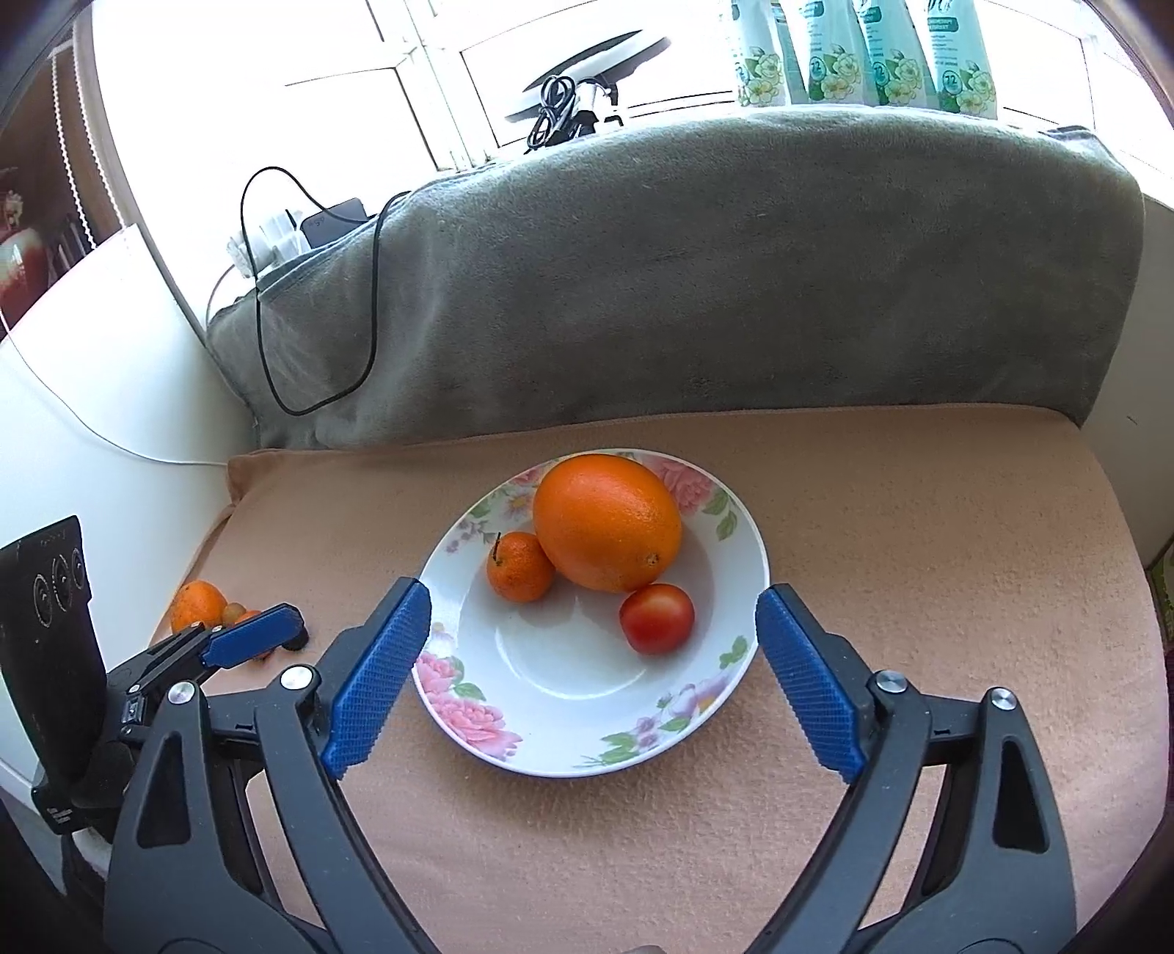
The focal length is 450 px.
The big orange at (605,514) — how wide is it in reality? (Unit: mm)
Somewhere near 62 millimetres.
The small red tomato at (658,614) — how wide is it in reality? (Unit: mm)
Somewhere near 32 millimetres.
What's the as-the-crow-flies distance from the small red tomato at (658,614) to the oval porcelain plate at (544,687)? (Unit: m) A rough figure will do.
About 0.07 metres apart.
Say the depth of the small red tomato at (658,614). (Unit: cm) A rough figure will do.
Depth: 18 centimetres.
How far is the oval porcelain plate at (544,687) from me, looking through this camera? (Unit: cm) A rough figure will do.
It's about 20 centimetres away.
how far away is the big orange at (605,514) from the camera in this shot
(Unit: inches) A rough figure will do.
Estimated at 8 inches.
